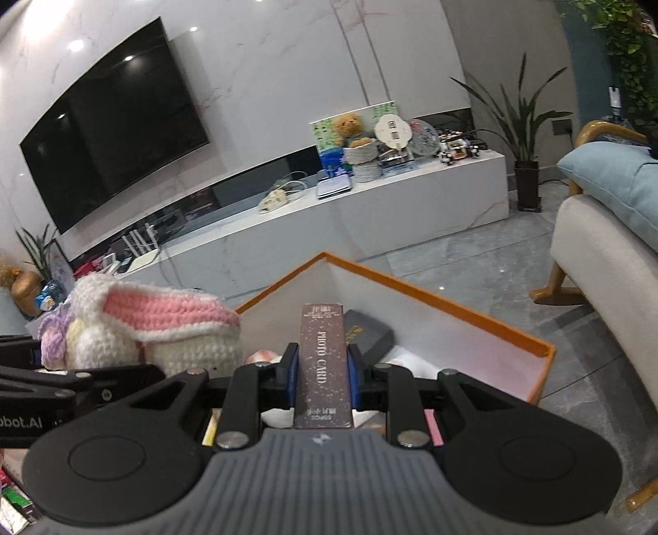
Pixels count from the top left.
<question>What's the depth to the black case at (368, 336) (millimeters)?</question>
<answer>362 mm</answer>
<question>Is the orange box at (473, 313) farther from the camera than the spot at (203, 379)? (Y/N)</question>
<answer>Y</answer>
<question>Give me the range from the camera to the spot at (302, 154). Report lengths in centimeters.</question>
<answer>138.1 cm</answer>
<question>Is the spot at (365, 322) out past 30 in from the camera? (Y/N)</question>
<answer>N</answer>
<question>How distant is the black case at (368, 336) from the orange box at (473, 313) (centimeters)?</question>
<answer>15.4 cm</answer>
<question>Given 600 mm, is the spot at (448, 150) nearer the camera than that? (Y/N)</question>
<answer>N</answer>
